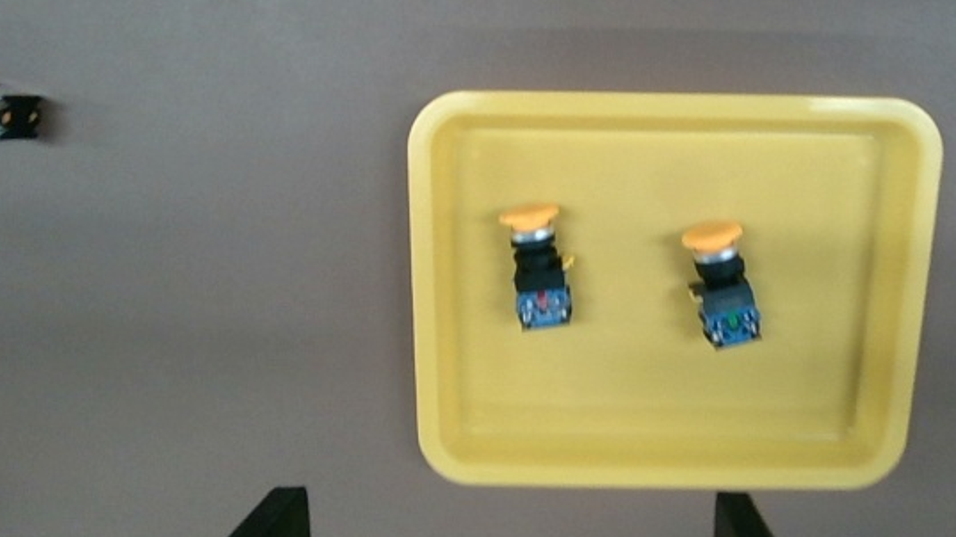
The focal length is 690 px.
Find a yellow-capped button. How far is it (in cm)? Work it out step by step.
Pixel: (712, 237)
Opposite edges: (682, 237), (739, 237)
Size in the image = 739 − 682 = 57 px
True size ≈ 3.6 cm
Depth = focal length × true size / size in the image = 690 × 3.6 / 57 = 43.6 cm
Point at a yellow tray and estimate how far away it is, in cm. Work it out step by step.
Pixel: (618, 397)
Opposite edges: (413, 286), (922, 295)
Size in the image = √((922 − 413)² + (295 − 286)²) = 509 px
True size ≈ 33.2 cm
Depth = focal length × true size / size in the image = 690 × 33.2 / 509 = 45.0 cm
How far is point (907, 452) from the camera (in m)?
0.496
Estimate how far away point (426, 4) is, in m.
0.437
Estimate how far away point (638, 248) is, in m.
0.468
